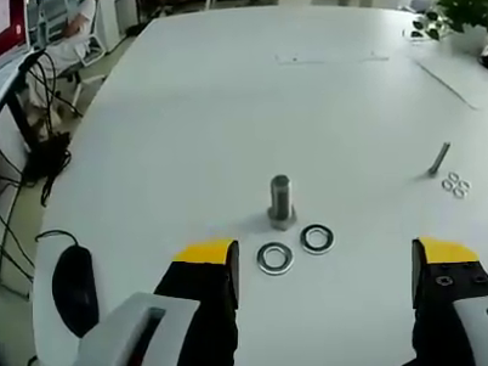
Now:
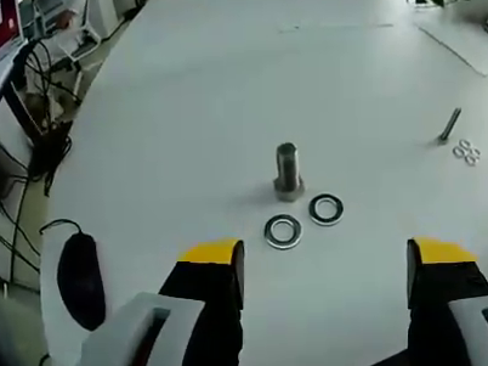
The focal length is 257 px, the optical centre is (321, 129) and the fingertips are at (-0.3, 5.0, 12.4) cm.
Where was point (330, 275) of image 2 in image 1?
[321, 300]
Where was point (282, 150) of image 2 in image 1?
[276, 181]
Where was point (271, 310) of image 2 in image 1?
[266, 330]
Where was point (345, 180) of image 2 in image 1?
[336, 211]
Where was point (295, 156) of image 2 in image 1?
[288, 187]
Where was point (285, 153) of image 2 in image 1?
[279, 185]
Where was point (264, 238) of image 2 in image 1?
[256, 263]
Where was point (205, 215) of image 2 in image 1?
[200, 239]
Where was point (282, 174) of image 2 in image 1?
[275, 204]
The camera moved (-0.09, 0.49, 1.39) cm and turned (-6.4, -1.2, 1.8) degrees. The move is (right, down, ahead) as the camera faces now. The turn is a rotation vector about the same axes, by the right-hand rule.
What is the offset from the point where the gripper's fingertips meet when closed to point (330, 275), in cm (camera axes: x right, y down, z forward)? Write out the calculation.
Same point in image 1: (321, 300)
Lens distortion: too large to triangulate
Depth ≈ 20.7 cm
Right of the camera ≈ 0.9 cm
Down from the camera ≈ 13.3 cm
From the fingertips = (right, down, depth) - fingertips = (0.9, 13.3, 20.7) - (-0.3, 5.0, 12.4) = (1.2, 8.3, 8.3) cm
Between the fingers? no
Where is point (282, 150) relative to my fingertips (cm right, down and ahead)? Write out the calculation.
Same point in image 1: (276, 181)
Lens distortion: small
Corrected for the turn = (276, 181) rotated by (6.4, 1.2, -1.8) degrees = (283, 153)
Parallax in y = 153 - 150 = 3 px, too small to triangulate
Depth ≈ 22.1 cm
Right of the camera = (x - centre x) · depth / focal length = (282 - 321) · 22.1 / 257 = -3.4 cm
Down from the camera = (y - centre y) · depth / focal length = (150 - 129) · 22.1 / 257 = 1.8 cm
From the fingertips = (right, down, depth) - fingertips = (-3.4, 1.8, 22.1) - (-0.3, 5.0, 12.4) = (-3.1, -3.2, 9.7) cm
Between the fingers? no
